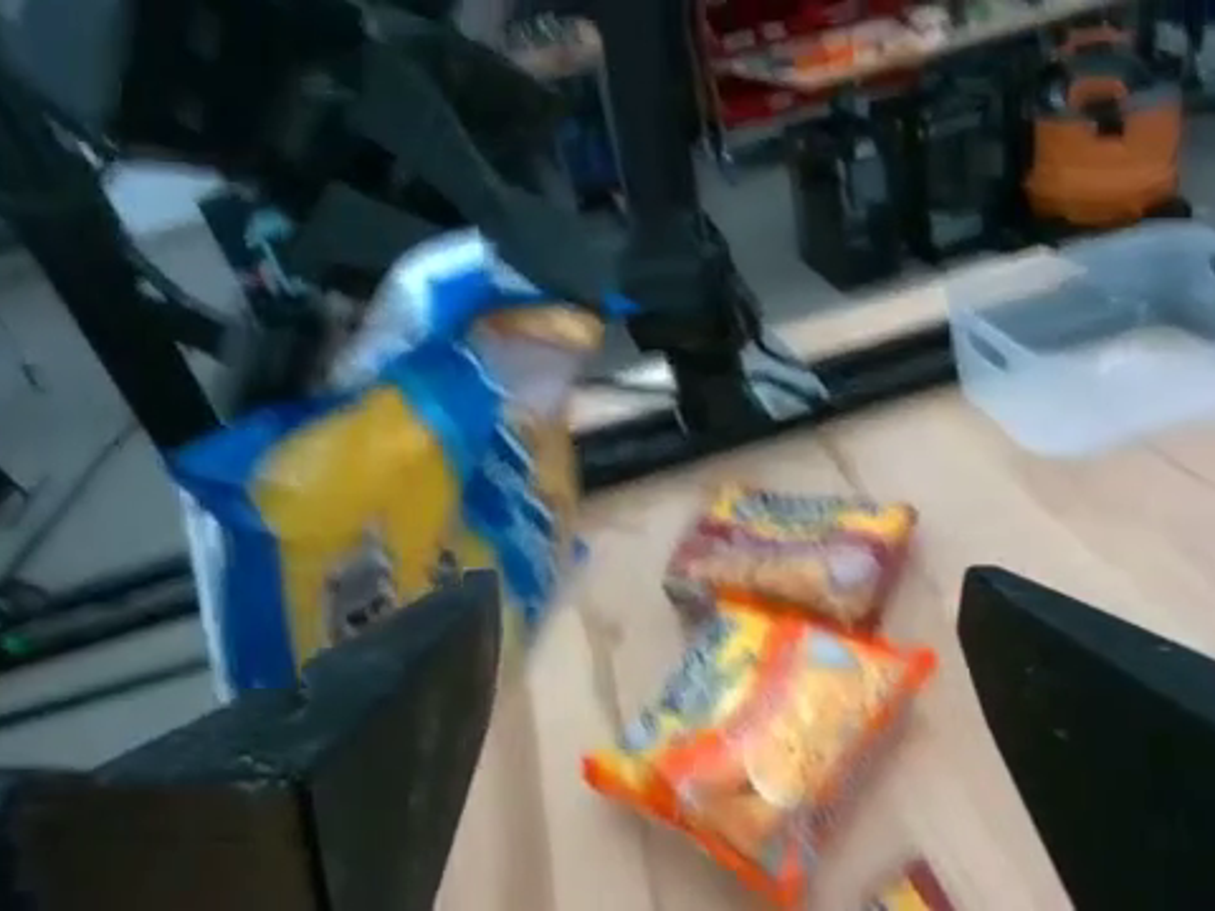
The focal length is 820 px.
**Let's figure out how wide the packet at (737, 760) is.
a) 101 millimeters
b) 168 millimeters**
a) 101 millimeters

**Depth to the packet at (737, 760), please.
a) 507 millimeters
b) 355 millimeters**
b) 355 millimeters

